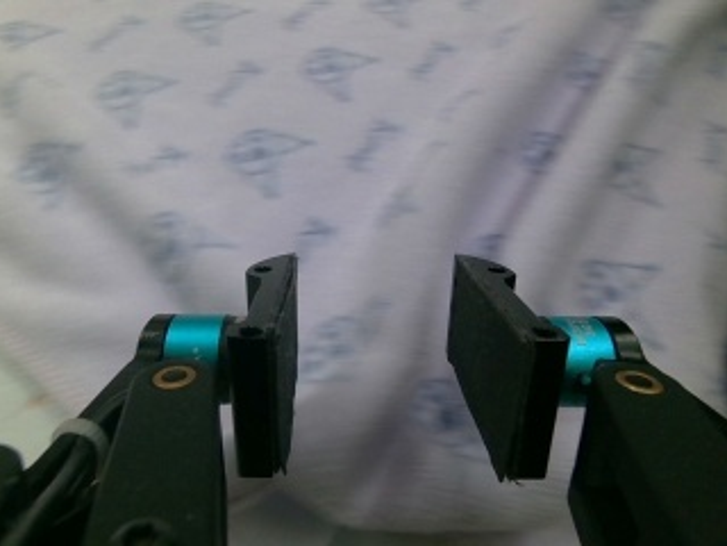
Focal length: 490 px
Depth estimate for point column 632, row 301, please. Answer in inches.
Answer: Approximately 6.1 in
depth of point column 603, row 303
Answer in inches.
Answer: Approximately 5.8 in
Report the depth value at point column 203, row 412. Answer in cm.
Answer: Approximately 6.2 cm
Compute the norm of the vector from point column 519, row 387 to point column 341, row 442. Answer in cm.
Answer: Approximately 6.3 cm
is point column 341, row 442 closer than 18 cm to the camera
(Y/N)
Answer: Y
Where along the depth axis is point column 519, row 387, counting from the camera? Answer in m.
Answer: Approximately 0.075 m
